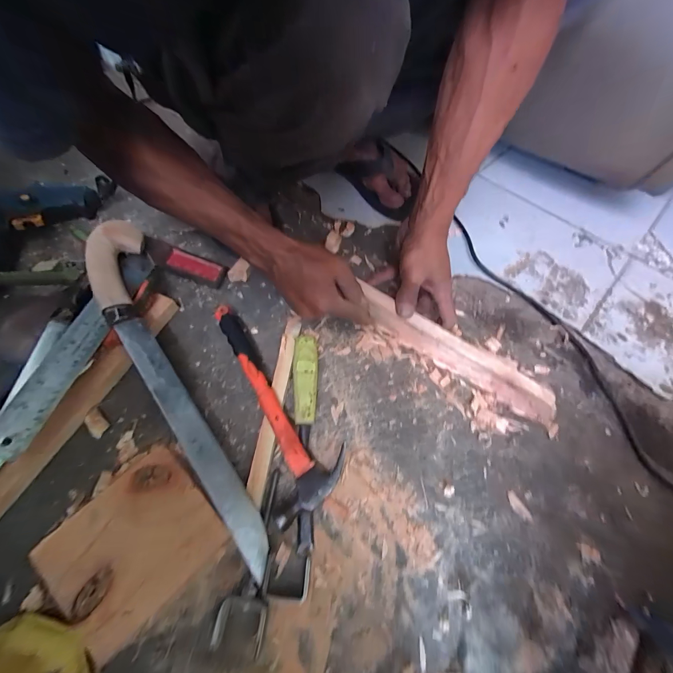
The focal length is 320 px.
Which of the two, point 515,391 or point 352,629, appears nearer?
point 352,629

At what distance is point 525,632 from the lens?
0.295 metres

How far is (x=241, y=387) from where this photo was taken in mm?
397

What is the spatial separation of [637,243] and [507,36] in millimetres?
463

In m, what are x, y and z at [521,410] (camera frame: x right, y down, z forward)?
(0.225, 0.090, 0.391)

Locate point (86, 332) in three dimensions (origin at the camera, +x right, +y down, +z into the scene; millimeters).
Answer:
(-285, -4, 366)

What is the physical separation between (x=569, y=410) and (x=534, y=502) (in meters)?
0.132

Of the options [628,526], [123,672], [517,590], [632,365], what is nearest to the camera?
[123,672]

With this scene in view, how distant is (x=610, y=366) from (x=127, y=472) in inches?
23.66

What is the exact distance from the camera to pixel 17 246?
472 millimetres

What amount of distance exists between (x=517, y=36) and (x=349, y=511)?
47.2 cm

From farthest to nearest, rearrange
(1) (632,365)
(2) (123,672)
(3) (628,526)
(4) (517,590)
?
(1) (632,365)
(3) (628,526)
(4) (517,590)
(2) (123,672)

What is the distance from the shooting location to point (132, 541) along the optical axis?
0.295 meters

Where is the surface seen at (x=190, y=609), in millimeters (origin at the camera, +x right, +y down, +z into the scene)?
(-134, 250, 293)

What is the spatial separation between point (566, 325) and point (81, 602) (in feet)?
2.053

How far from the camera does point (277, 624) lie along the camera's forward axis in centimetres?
28.9

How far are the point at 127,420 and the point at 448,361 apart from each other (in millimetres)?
393

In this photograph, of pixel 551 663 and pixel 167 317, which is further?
pixel 167 317

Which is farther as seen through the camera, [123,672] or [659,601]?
[659,601]

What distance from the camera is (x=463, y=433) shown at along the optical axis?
0.386m

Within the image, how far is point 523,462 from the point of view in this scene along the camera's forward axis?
0.373 m

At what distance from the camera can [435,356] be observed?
42.2 centimetres

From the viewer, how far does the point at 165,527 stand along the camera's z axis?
0.999 feet
